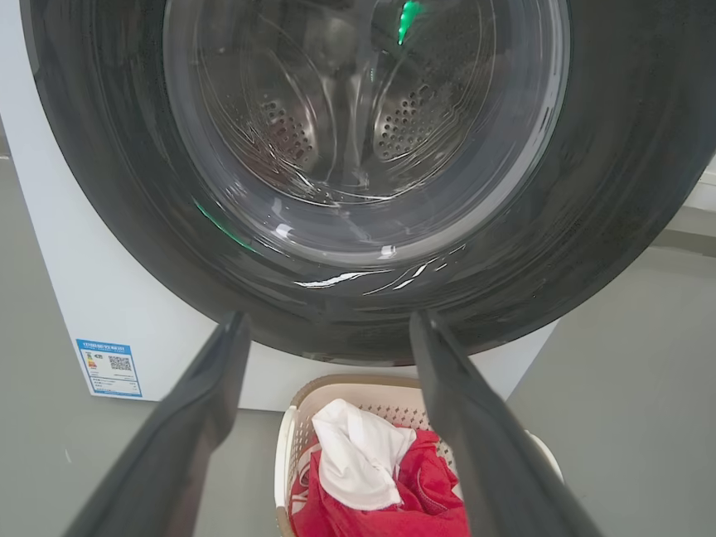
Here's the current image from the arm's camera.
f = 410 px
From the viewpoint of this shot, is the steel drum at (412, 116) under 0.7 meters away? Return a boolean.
True
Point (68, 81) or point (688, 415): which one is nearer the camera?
Point (68, 81)
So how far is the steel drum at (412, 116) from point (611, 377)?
Roughly 0.729 meters
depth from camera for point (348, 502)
Roughly 0.424 meters
